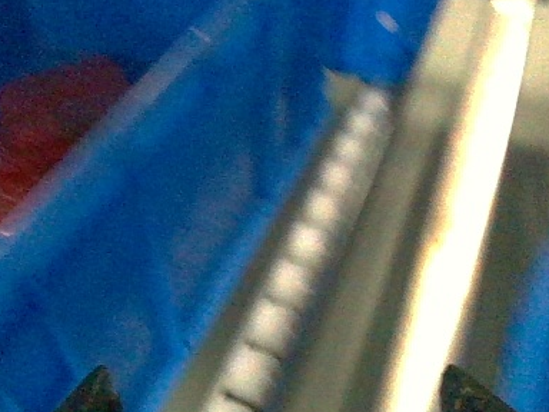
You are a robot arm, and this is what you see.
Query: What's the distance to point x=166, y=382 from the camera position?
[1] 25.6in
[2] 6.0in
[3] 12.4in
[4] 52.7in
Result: 3
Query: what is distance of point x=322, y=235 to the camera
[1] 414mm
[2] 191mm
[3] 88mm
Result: 1
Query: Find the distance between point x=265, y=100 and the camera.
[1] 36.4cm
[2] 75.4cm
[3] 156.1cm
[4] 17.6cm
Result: 1
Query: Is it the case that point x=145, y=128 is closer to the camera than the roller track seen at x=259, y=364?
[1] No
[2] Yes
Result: 2
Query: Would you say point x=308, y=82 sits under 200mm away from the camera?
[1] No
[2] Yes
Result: 1
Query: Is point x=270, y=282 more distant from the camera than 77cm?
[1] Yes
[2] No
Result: 2
